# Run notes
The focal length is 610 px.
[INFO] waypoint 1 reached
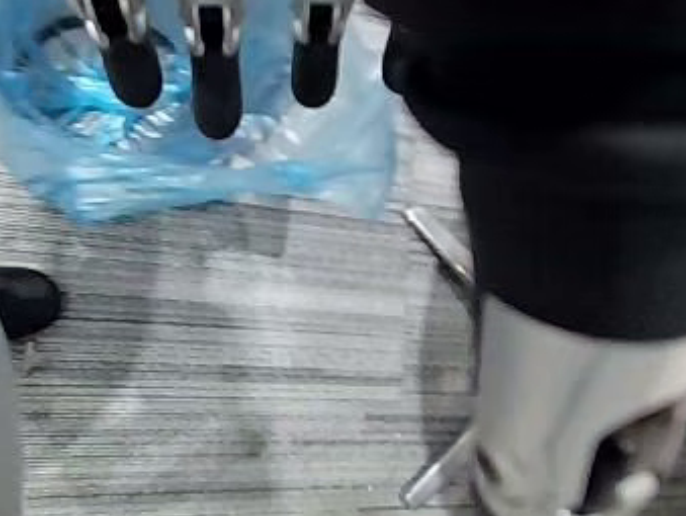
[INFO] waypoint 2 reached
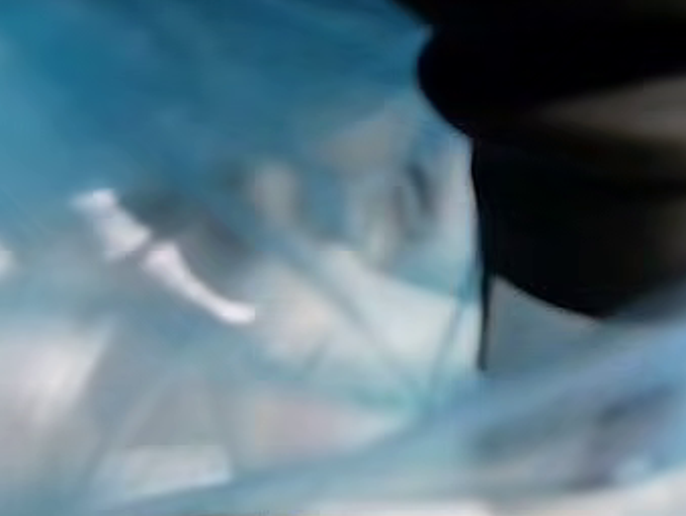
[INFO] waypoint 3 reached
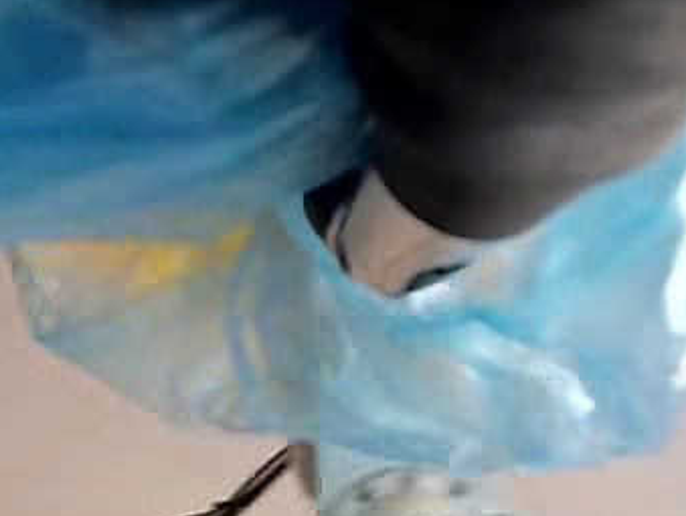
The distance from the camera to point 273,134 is 9 cm.
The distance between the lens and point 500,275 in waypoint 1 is 7 cm.
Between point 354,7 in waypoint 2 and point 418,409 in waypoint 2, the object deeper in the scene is point 418,409 in waypoint 2.
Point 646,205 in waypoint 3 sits 12 cm from the camera.
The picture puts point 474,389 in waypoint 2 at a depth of 12 cm.
